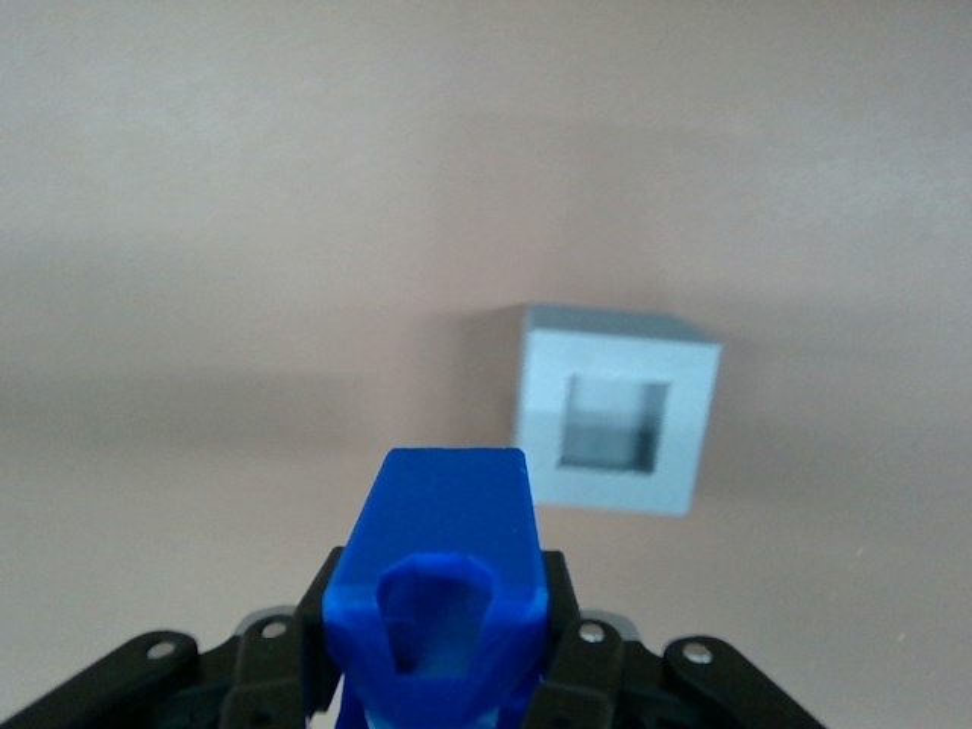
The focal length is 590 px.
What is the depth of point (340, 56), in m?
0.32
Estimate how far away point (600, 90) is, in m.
0.32
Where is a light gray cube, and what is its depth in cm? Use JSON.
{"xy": [615, 383], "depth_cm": 29.0}
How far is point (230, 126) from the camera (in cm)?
32.6
